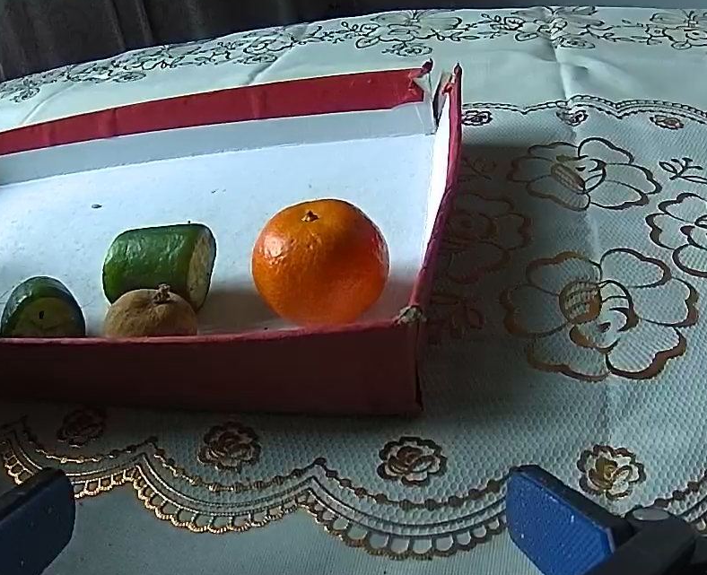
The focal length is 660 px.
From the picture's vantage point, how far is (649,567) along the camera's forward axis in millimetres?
75

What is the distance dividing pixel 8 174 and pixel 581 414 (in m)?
0.356

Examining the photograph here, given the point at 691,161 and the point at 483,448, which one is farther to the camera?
the point at 691,161

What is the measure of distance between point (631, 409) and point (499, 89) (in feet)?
0.848

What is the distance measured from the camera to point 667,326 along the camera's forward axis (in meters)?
0.200

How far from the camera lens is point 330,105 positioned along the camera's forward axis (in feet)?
1.088

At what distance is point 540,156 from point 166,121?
0.643ft

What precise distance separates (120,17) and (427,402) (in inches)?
35.19

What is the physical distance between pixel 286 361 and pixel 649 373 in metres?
0.106

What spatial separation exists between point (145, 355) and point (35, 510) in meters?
0.082

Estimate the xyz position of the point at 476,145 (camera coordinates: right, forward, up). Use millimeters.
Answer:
(61, 324, 70)

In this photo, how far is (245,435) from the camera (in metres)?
0.190

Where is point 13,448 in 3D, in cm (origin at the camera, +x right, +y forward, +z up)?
(-11.1, 19.7, -5.3)

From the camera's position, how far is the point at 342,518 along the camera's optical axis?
6.39 inches

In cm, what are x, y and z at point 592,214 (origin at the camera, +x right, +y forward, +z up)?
(9.7, 25.9, 3.0)

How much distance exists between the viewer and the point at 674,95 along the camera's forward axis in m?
0.352

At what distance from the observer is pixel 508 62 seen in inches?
16.63

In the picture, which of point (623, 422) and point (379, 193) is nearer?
point (623, 422)

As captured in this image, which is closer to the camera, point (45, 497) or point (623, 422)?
point (45, 497)

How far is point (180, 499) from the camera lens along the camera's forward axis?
17.4 cm

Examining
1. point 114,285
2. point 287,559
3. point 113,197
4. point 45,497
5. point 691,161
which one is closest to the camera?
point 45,497

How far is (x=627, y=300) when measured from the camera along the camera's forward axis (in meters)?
0.213

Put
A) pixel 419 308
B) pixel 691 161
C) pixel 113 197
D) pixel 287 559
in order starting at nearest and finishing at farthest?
pixel 287 559
pixel 419 308
pixel 691 161
pixel 113 197
